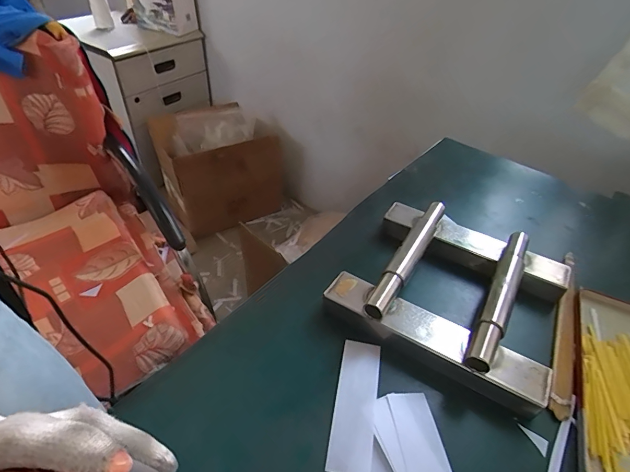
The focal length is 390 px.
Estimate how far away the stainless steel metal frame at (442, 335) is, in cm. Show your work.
Opposite edges: (329, 284), (570, 411)
True span ≈ 26.8 cm
Apparent span = √((570 − 329)² + (411 − 284)²) = 272 px
Depth = focal length × true span ÷ apparent span = 390 × 26.8 ÷ 272 = 38.4 cm
